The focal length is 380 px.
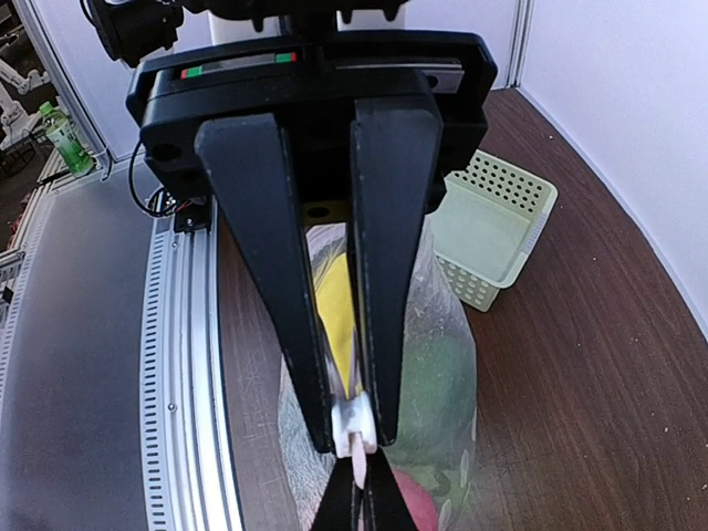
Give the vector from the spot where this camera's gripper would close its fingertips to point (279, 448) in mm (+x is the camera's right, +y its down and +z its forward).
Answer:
(-95, 161, 302)

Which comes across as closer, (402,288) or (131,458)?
(402,288)

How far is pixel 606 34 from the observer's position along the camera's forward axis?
0.49 m

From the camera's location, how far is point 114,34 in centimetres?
27.7

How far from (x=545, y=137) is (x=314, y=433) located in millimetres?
776

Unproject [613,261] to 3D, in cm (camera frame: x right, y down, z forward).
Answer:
(40.1, -0.3, 50.0)

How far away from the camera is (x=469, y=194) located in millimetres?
592

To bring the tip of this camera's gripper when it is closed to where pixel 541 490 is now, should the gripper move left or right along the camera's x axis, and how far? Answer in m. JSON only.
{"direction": "right", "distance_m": 0.205}

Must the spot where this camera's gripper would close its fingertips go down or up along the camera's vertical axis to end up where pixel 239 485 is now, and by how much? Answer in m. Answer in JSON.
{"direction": "down", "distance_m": 0.203}

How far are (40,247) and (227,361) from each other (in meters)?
0.57

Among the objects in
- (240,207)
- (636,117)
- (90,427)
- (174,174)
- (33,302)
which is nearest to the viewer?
(240,207)

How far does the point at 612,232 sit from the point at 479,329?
0.31 meters

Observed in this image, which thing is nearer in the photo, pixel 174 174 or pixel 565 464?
pixel 174 174

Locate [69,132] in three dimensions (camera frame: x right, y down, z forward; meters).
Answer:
(-0.670, -0.303, 0.649)

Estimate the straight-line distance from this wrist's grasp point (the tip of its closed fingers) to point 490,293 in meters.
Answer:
0.37

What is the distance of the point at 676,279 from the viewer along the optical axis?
0.48 meters

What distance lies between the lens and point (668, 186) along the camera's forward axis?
466 mm

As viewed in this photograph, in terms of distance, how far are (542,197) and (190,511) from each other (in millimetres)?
634

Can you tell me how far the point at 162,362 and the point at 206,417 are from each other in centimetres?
10.9

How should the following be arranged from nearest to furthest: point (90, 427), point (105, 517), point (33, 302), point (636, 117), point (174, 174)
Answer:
point (174, 174)
point (105, 517)
point (90, 427)
point (636, 117)
point (33, 302)

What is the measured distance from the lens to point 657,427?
0.35 metres

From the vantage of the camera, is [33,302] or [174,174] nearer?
[174,174]

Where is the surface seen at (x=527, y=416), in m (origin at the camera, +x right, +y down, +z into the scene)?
(0.199, 0.182, 0.391)

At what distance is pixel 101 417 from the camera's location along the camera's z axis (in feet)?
1.35

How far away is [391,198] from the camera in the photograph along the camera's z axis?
0.08 m

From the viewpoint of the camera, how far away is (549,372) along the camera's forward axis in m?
0.42

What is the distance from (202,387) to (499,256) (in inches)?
17.63
